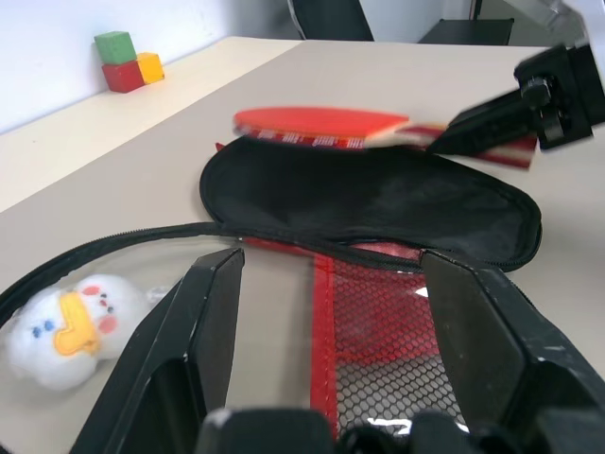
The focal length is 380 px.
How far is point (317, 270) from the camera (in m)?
0.230
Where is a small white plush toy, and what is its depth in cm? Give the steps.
Position in the image: (63, 331)
Endpoints: (33, 297), (112, 357)
Size in the image = √((112 - 33)² + (357 - 297)²) = 99 px
True size ≈ 4.8 cm
Distance from the camera = focal length · true size / size in the image = 380 · 4.8 / 99 = 18.4 cm
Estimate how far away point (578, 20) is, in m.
0.201
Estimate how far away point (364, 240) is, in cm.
24.3
